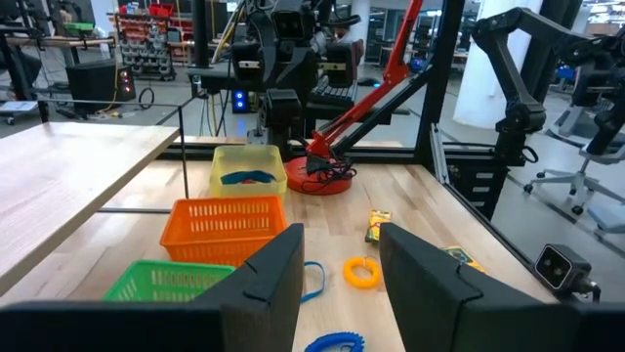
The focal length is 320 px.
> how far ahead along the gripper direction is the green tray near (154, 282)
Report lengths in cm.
18.4
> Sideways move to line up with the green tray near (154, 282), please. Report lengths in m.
left 0.185
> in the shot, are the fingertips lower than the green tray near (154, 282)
no
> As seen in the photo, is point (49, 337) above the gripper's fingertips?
no
